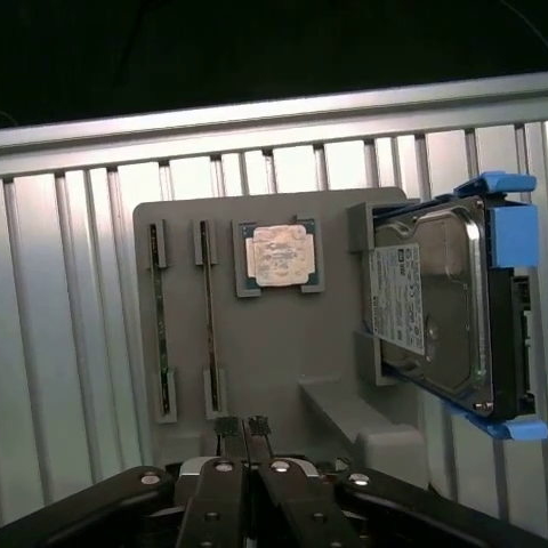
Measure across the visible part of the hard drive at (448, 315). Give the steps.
Physical span ≈ 10.0 cm
Endpoints: (443, 201), (452, 402)
Apparent span = √((452 - 443)² + (402 - 201)²) = 201 px
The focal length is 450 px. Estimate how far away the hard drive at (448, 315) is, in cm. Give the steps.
Distance = focal length · physical span / apparent span = 450 · 10.0 / 201 = 22.4 cm
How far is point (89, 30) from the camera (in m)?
1.119
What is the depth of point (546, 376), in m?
0.350
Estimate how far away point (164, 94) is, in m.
1.116
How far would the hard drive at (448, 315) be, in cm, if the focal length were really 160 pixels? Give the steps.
Distance = focal length · physical span / apparent span = 160 · 10.0 / 201 = 8.0 cm
